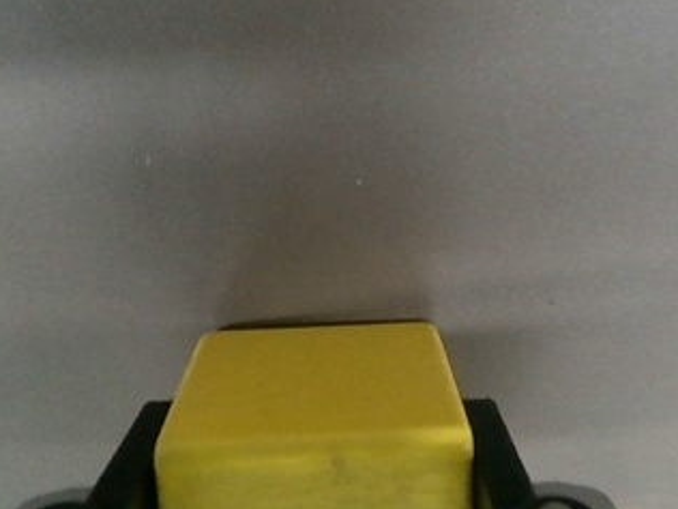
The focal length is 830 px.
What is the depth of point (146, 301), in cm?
17.1
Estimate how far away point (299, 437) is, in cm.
12.7
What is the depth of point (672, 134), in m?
0.162
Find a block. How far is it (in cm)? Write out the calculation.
Position in the image: (310, 480)
Opposite edges: (158, 493), (471, 483)
Apparent size = sqrt((471 - 158)**2 + (493 - 483)**2) = 313 px
Physical size ~ 4.8 cm
Depth = focal length * physical size / apparent size = 830 * 4.8 / 313 = 12.7 cm
